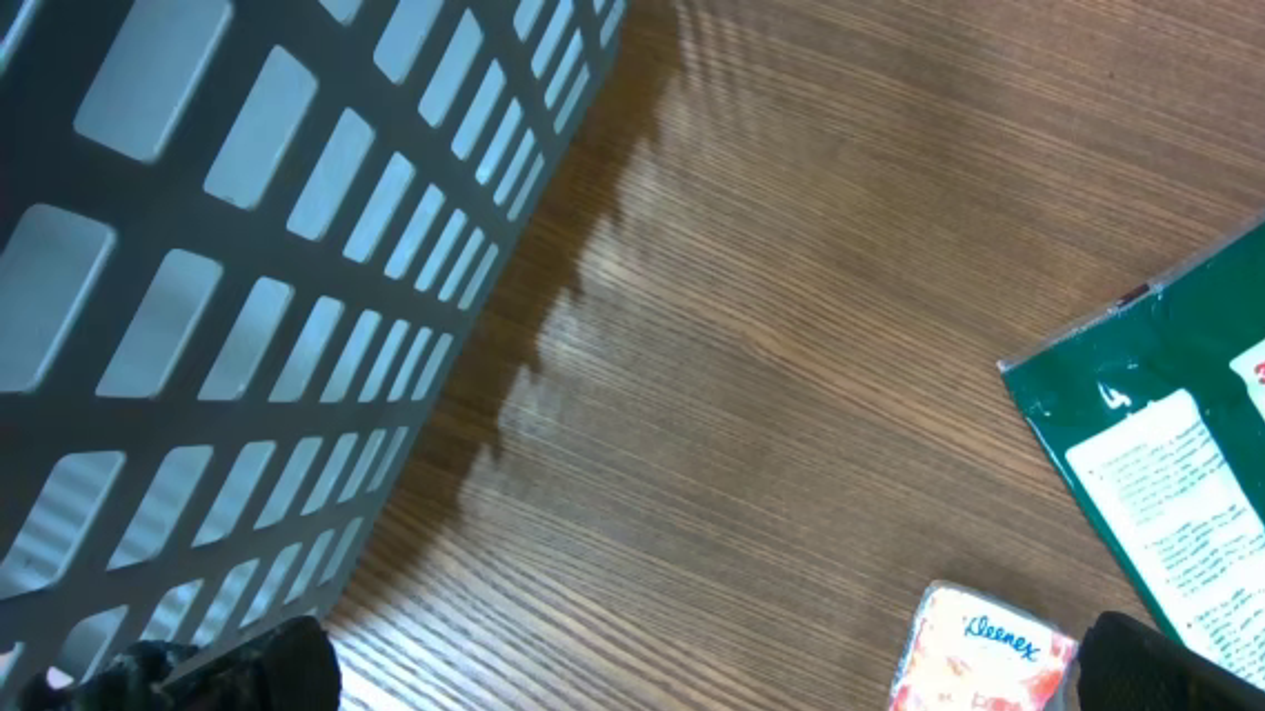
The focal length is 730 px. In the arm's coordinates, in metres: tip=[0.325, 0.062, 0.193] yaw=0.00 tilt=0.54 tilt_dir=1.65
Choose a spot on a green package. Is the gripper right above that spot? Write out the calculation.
Green package: pixel (1217, 403)
Where the gripper would land: (733, 522)
Gap right in the picture ≈ 0.192 m
Gap up in the picture ≈ 0.050 m
Picture right, in the arm's axes = (cos(yaw), sin(yaw)) = (cos(0.00), sin(0.00)) = (1.000, 0.000)
Picture up, in the arm's axes = (-sin(yaw), cos(yaw)) = (0.000, 1.000)
Move = gap right × picture right + gap up × picture up = 0.192 × (1.000, 0.000) + 0.050 × (0.000, 1.000) = (0.192, 0.050) m
Goal = tip + move = (0.325, 0.062) + (0.192, 0.050) = (0.517, 0.112) m
Length of the move = √(0.192² + 0.050²) = 0.198 m
Lined up (within 0.02 m)? 0.198 ≥ 0.02, so no
